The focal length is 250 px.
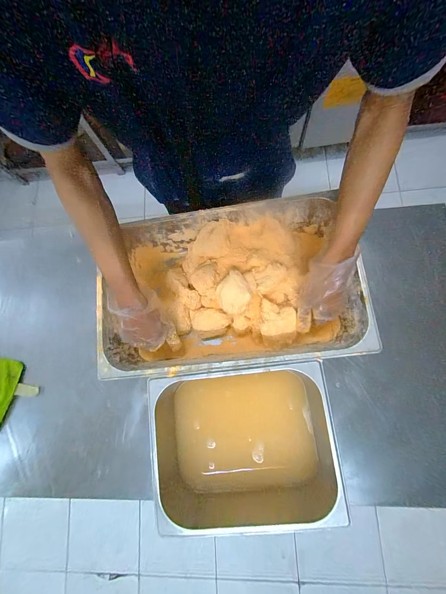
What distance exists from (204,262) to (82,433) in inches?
20.77

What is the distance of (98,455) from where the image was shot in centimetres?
60.0

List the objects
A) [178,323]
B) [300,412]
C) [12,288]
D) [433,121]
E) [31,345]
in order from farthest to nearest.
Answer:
[12,288]
[31,345]
[178,323]
[300,412]
[433,121]

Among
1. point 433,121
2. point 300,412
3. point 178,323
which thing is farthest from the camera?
point 178,323

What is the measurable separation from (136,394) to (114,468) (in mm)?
171

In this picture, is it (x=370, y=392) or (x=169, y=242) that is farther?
(x=169, y=242)

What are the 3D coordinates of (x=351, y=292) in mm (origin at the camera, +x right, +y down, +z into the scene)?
(255, -9, 488)

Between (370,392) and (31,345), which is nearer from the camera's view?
(370,392)

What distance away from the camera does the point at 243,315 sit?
54.6cm

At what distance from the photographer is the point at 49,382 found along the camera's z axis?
0.654 m

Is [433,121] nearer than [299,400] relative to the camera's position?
Yes

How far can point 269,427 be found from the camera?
0.506m

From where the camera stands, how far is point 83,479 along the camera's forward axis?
59.3 centimetres

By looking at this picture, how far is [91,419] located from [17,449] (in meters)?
0.198

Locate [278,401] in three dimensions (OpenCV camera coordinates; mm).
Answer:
(116, 219, 516)

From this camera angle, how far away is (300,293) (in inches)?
19.39

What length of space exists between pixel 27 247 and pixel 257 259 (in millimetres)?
764

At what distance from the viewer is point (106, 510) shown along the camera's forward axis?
4.493 ft

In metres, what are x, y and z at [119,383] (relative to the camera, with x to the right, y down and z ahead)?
(-0.263, 0.221, 0.626)

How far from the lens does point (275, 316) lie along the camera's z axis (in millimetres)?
506

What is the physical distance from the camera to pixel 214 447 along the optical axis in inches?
20.09

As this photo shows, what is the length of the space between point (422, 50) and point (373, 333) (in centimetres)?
38.9

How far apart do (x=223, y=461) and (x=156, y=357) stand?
10.60 inches
